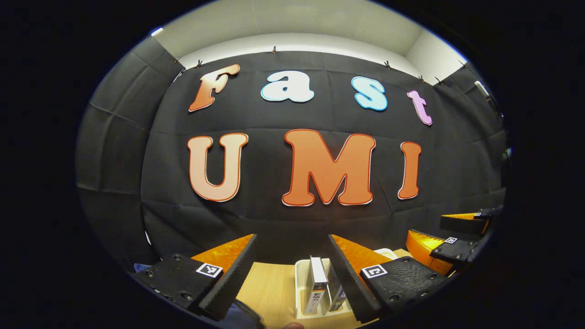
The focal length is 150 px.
what is distance of the spot at pixel [327, 91] to the camera
No need to be exact.
=> Maybe 0.57 m.
Which sits closer to the camera, the spot at pixel [210, 257] or the spot at pixel [236, 61], in this frame?
=> The closer one is the spot at pixel [210, 257].
How far away from the viewer does the spot at pixel [325, 156] sit? No need to be exact.
=> Somewhere near 0.55 m.
What's the distance to the spot at pixel [266, 100] from the camera position? No need to be exact.
=> 0.57 m or so.
In the actual world, the spot at pixel [210, 257] is how far from the spot at pixel [327, 91]? No need to be exact.
=> I get 0.72 m.
Compute the norm of the vector from the spot at pixel [281, 142] to the spot at pixel [266, 100]. No need to be exact.
=> The distance is about 0.23 m.
Is the separation between the spot at pixel [281, 142] and the camera under 1 m?
=> Yes.
Is the separation between the spot at pixel [396, 173] and the camera under 1 m?
=> Yes.
